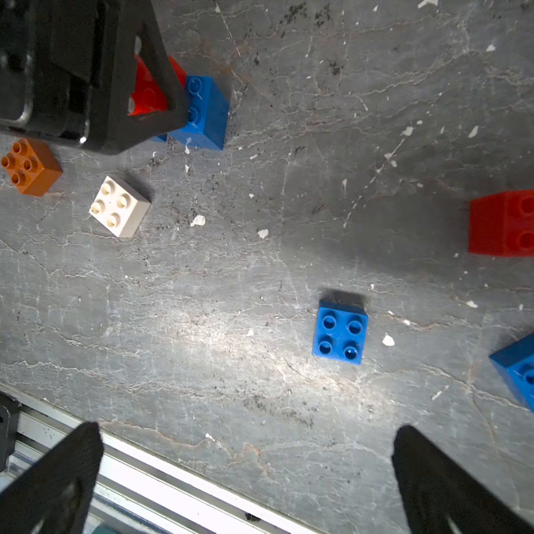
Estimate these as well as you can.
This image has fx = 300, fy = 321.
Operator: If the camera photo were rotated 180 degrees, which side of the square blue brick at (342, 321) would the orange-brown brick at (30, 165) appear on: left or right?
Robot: right
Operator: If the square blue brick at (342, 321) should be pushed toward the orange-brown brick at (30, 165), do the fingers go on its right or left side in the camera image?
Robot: right
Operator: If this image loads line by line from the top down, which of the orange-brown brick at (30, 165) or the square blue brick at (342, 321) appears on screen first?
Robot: the orange-brown brick
